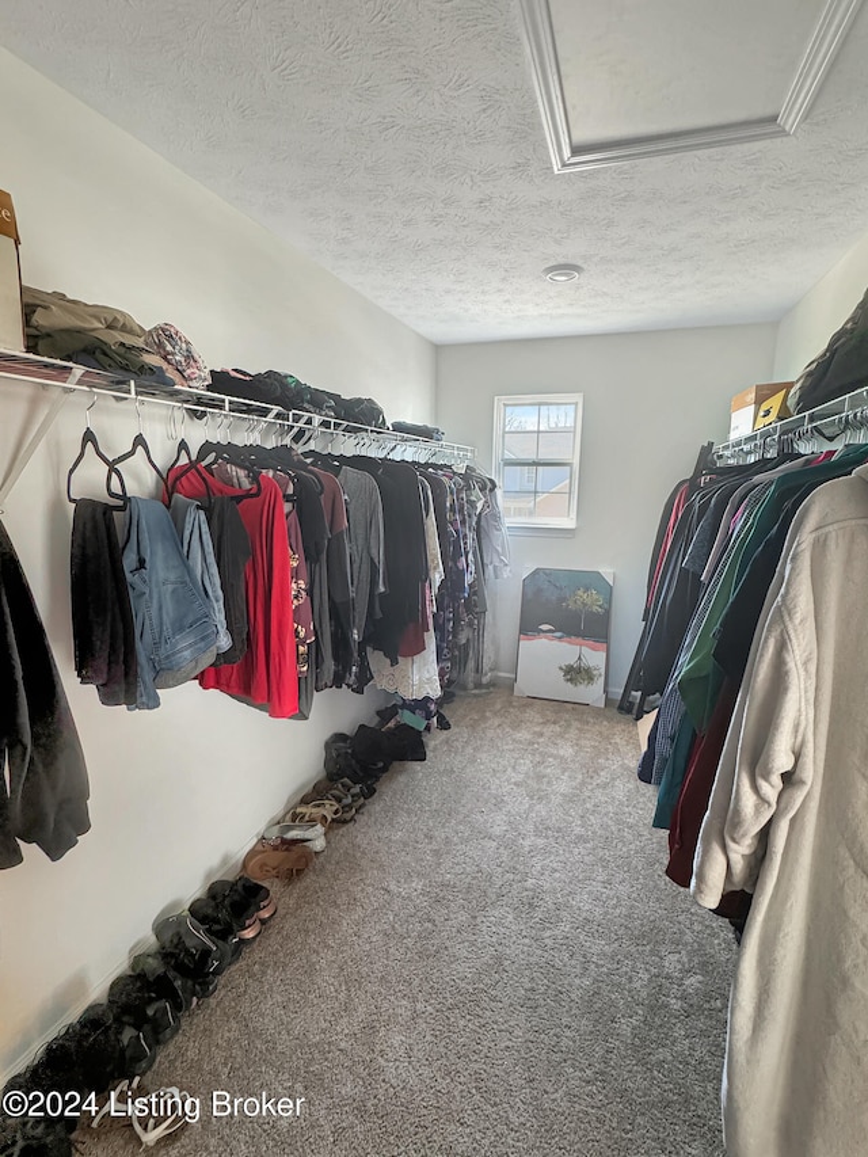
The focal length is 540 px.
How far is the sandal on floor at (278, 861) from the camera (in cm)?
210.2
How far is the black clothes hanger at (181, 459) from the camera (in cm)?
168.4
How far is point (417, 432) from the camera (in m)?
2.979
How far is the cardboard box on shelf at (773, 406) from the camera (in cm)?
216.8
